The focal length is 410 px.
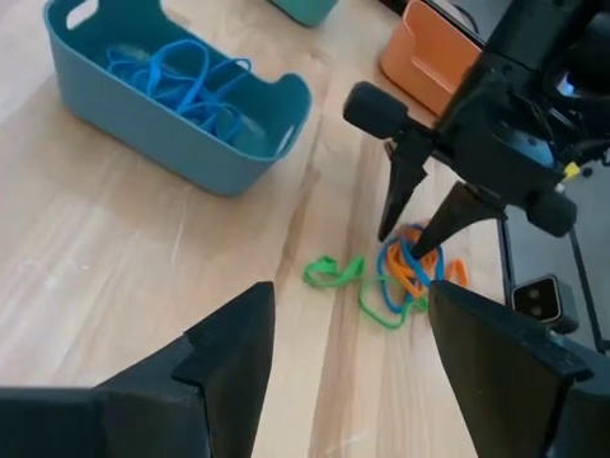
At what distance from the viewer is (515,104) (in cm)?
26.0

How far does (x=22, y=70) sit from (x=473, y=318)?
0.306 meters

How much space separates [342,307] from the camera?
0.974 ft

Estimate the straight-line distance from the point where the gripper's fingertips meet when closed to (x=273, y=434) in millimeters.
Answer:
158

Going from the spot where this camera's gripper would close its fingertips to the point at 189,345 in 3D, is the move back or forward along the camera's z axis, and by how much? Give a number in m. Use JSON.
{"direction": "back", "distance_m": 0.040}

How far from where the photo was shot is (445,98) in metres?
0.477

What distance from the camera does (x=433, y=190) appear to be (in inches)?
16.73

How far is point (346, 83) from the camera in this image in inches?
17.37

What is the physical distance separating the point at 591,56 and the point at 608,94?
2.3 centimetres

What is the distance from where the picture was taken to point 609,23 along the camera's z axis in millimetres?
221

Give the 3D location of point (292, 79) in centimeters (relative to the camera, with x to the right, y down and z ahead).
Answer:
(-0.9, -11.0, 30.5)

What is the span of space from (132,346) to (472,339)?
0.621 feet

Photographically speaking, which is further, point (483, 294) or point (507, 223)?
point (507, 223)

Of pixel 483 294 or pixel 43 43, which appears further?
pixel 483 294

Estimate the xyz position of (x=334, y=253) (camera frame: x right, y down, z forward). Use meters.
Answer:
(0.023, 0.019, 0.318)

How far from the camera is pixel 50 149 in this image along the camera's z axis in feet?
0.815

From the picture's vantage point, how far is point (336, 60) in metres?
0.452

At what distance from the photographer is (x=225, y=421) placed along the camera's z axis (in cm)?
6.9

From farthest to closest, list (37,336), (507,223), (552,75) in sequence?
1. (507,223)
2. (552,75)
3. (37,336)

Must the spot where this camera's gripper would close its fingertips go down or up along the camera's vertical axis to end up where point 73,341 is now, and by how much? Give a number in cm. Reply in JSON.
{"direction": "down", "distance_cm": 3.6}

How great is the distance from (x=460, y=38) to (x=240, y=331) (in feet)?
1.809

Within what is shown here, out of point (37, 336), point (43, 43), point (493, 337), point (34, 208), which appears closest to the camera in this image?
point (493, 337)

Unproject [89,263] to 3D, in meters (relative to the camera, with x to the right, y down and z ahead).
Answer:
(-0.119, 0.019, 0.228)

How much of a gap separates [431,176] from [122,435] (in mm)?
431

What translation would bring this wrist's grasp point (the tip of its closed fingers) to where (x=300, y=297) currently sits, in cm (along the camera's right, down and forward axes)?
(-1.5, 2.7, 17.5)

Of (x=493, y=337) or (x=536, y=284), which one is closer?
(x=493, y=337)

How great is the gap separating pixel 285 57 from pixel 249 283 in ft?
0.811
